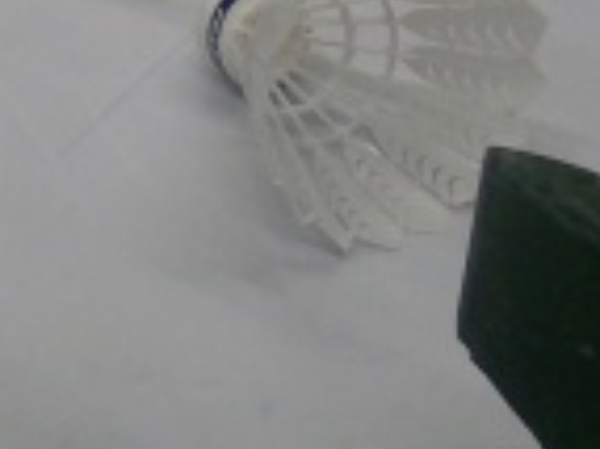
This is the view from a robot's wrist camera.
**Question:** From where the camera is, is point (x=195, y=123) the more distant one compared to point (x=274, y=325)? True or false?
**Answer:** True.

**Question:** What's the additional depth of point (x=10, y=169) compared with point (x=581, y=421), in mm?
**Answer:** 113 mm.

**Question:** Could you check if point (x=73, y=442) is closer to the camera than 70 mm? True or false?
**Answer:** False.

